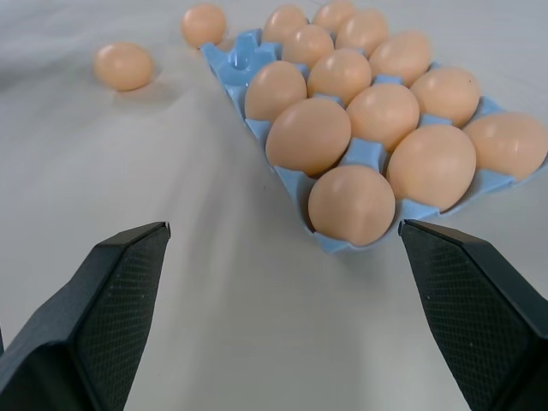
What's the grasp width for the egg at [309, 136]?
45 mm
